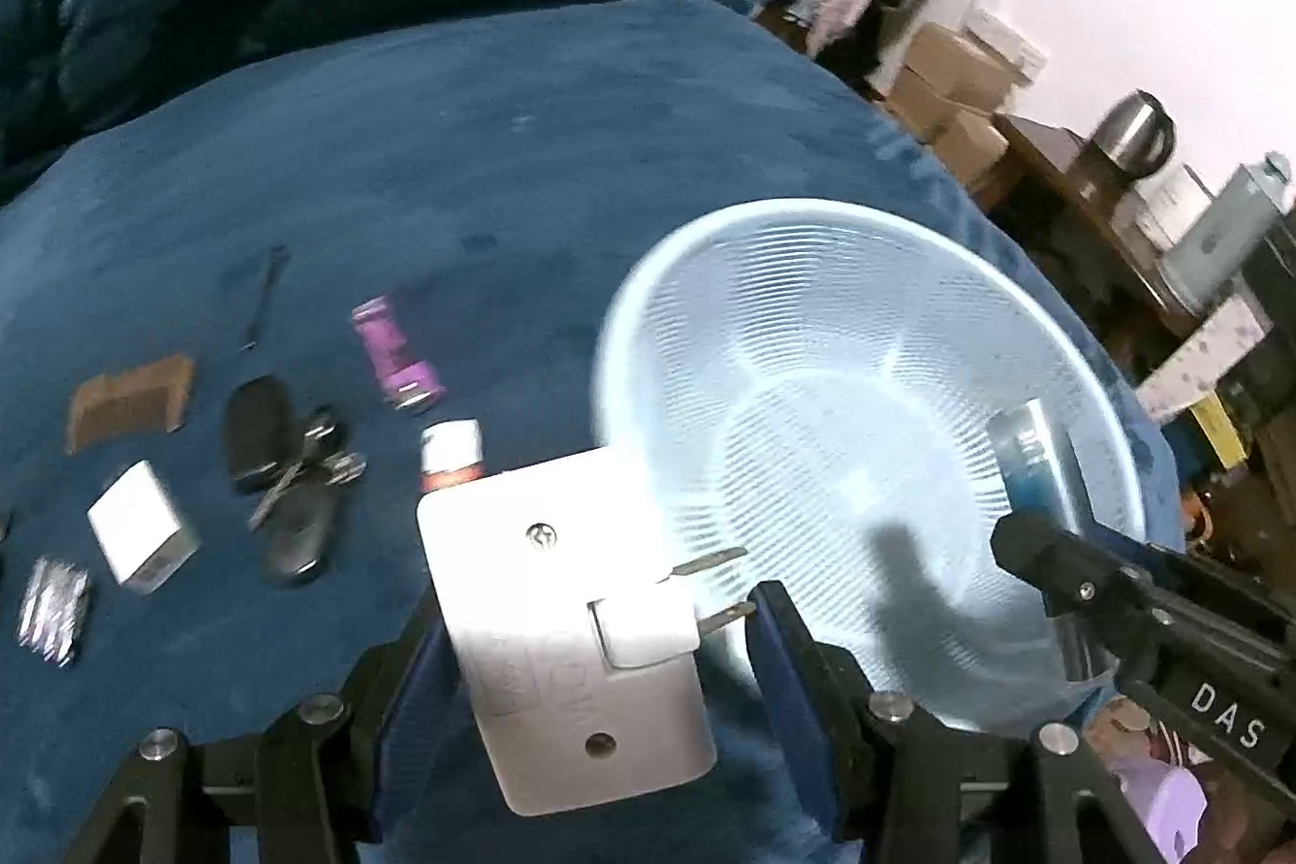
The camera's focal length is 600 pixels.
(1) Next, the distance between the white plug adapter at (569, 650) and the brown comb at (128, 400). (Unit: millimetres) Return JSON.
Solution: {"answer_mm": 322}
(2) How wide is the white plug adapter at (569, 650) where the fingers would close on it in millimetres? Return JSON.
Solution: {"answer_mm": 41}
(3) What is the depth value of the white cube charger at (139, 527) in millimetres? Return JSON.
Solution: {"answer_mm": 210}
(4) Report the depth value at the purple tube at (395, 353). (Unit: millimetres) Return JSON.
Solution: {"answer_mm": 288}
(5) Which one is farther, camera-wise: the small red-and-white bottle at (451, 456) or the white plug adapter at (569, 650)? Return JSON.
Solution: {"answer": "small red-and-white bottle"}
